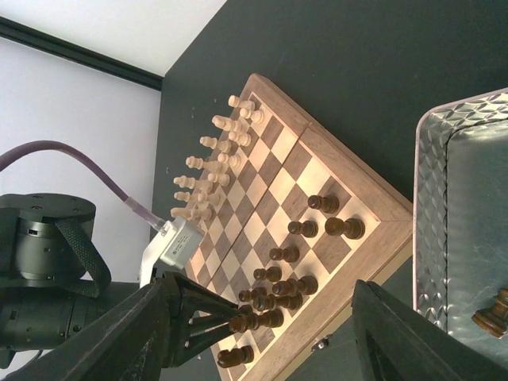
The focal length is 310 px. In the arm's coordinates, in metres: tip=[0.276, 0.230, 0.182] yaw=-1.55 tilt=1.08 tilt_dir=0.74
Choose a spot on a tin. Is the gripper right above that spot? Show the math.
Tin: pixel (444, 198)
Where the gripper would land: (469, 287)
Offset right in the picture ≈ -0.005 m
Offset up in the picture ≈ 0.058 m
Picture right, in the arm's axes = (cos(yaw), sin(yaw)) = (cos(-1.55), sin(-1.55)) = (0.021, -1.000)
Picture up, in the arm's axes = (-sin(yaw), cos(yaw)) = (1.000, 0.021)
Move = offset right × picture right + offset up × picture up = -0.005 × (0.021, -1.000) + 0.058 × (1.000, 0.021) = (0.058, 0.006) m
New position = tip + move = (0.276, 0.230) + (0.058, 0.006) = (0.334, 0.236) m
Length of the move = √(0.058² + 0.006²) = 0.058 m
Lined up (within 0.02 m)? 0.058 ≥ 0.02, so no
